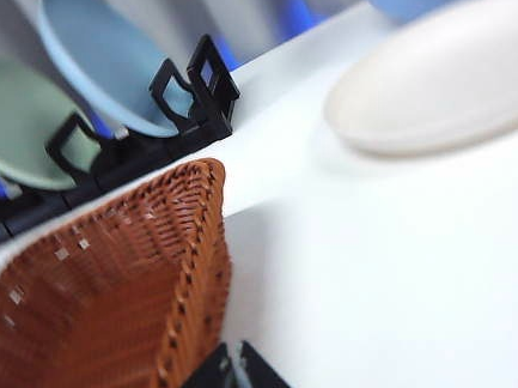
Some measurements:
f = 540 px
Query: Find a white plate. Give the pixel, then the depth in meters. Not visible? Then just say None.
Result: (470, 64), 0.423 m
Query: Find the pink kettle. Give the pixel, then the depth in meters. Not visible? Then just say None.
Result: None
